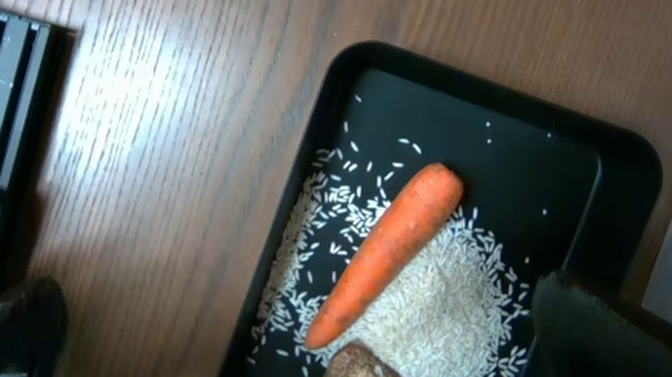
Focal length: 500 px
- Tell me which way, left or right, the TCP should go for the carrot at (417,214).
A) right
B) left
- A
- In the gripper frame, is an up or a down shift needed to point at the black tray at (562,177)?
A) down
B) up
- A
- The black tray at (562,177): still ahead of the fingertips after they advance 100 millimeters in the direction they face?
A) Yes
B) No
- A
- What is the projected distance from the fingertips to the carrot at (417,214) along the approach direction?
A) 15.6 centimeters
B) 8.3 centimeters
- A
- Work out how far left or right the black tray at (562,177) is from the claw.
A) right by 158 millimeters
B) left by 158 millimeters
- A
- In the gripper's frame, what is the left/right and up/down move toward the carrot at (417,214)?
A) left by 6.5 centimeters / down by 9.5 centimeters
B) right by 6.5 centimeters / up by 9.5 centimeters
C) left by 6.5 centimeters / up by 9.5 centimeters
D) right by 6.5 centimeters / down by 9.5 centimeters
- D
